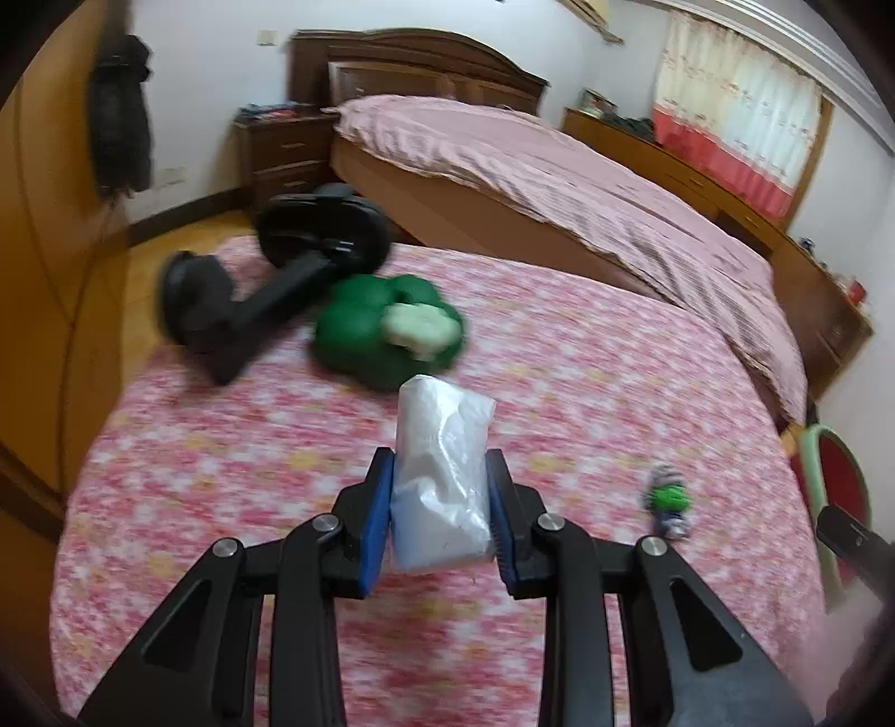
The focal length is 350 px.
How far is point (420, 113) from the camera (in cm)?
125.2
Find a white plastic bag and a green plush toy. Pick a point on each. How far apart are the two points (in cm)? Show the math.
White plastic bag: pixel (439, 490), depth ~ 9.7 cm
Green plush toy: pixel (384, 331), depth ~ 17.5 cm
Difference in the image plane ~ 6.2 cm
Depth difference = 17.5 - 9.7 = 7.8 cm
Distance = sqrt(difference in the image plane**2 + depth difference**2) = sqrt(6.2**2 + 7.8**2) = 10.0 cm
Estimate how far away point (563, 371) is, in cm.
22.4
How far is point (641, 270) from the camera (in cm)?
66.0
